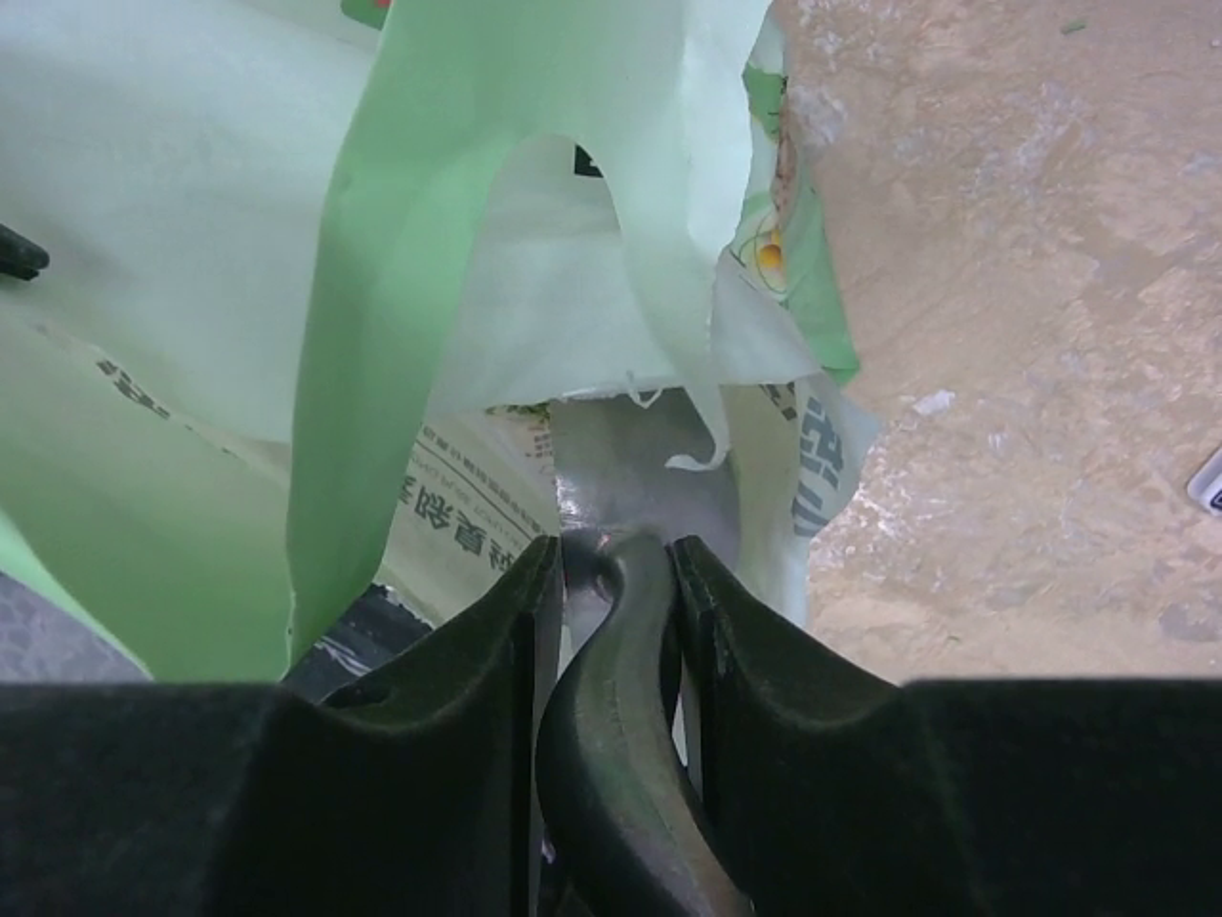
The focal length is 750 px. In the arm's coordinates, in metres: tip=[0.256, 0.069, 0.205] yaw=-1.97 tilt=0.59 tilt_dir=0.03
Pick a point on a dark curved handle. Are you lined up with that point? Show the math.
Dark curved handle: at (621, 725)
Spot straight below the gripper: (617, 548)
Error right in the picture ≈ 0.019 m
Error up in the picture ≈ 0.011 m (measured in the arm's xy plane; from this camera angle, the point appears below the landing spot)
Picture right, in the arm's axes = (cos(yaw), sin(yaw)) = (cos(-1.97), sin(-1.97)) = (-0.389, -0.921)
Picture up, in the arm's axes = (-sin(yaw), cos(yaw)) = (0.921, -0.389)
Move = error right · picture right + error up · picture up = 0.019 · (-0.389, -0.921) + 0.011 · (0.921, -0.389) = (0.003, -0.022) m
New position = tip + move = (0.256, 0.069) + (0.003, -0.022) = (0.259, 0.047) m
Distance to move = √(0.003² + (-0.022)²) = 0.022 m
Lined up (within 0.02 m)? 0.022 ≥ 0.02, so no
